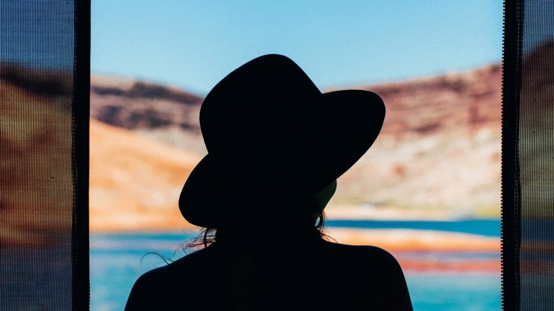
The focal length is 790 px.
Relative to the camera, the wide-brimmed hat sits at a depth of 1142 mm.
